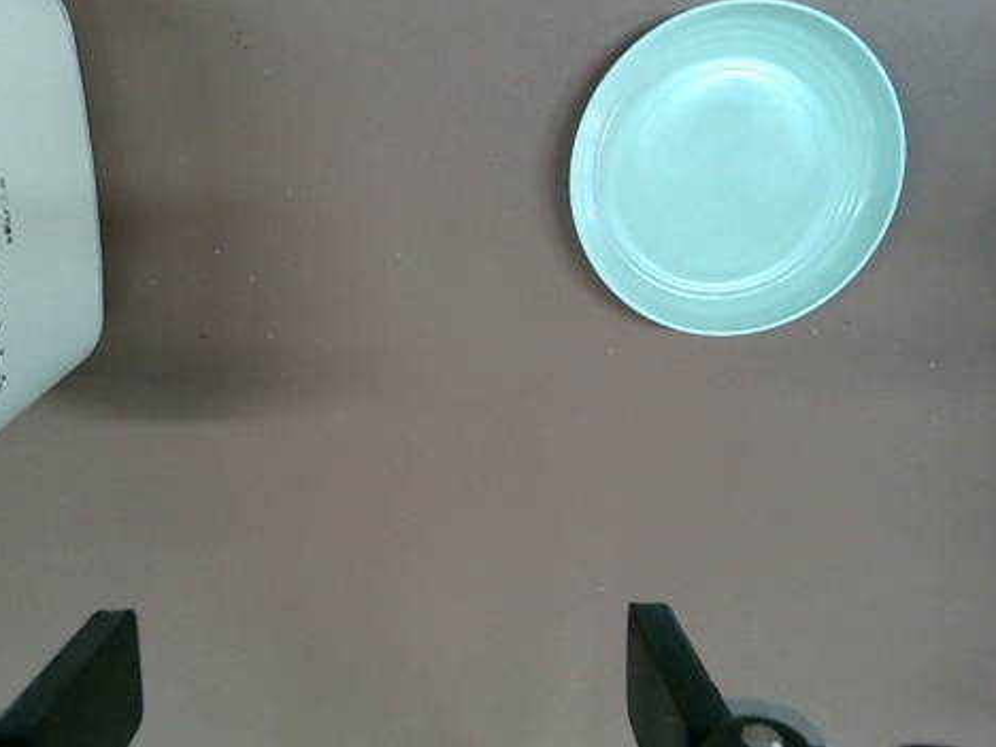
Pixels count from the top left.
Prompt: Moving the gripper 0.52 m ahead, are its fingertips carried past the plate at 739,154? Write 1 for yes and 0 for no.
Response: 1

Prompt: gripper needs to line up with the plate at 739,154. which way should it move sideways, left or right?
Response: right

